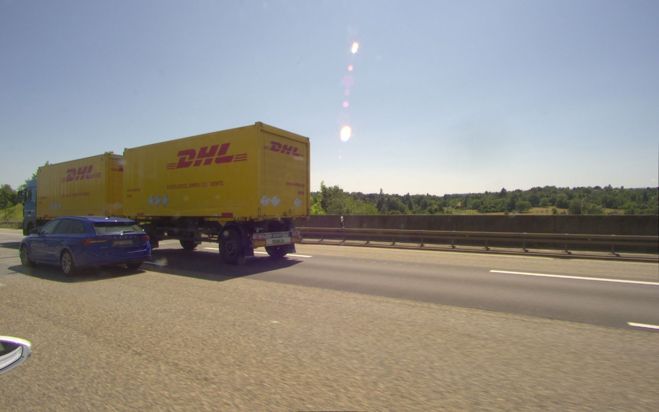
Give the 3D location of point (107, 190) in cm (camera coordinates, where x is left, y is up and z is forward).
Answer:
(947, 89, 1437)

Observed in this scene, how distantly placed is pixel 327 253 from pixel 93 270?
7600 mm

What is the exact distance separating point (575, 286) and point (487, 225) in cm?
758

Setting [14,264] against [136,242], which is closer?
[136,242]

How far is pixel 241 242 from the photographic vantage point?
1000 cm

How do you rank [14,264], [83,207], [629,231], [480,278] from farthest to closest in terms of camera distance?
1. [83,207]
2. [629,231]
3. [14,264]
4. [480,278]

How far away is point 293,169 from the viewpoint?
10787 millimetres

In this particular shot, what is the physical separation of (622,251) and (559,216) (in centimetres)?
223

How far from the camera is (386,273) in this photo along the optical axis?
28.7ft

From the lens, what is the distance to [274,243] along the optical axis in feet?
34.1

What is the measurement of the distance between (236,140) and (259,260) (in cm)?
374

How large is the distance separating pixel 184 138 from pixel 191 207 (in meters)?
2.29

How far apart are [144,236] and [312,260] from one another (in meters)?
4.97

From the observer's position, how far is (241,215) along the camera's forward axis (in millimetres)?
10024

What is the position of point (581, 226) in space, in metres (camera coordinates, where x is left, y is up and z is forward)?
(-9.51, -0.50, 12.75)

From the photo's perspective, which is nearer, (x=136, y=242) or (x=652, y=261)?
(x=136, y=242)

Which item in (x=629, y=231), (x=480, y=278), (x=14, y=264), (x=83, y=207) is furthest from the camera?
(x=83, y=207)

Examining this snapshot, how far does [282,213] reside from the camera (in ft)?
33.9

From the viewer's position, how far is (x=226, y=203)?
10.3 meters

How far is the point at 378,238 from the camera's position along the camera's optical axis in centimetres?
1709

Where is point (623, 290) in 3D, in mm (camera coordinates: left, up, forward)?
(-5910, -1518, 6793)

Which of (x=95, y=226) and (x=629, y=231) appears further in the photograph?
(x=629, y=231)

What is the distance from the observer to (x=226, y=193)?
34.0 feet
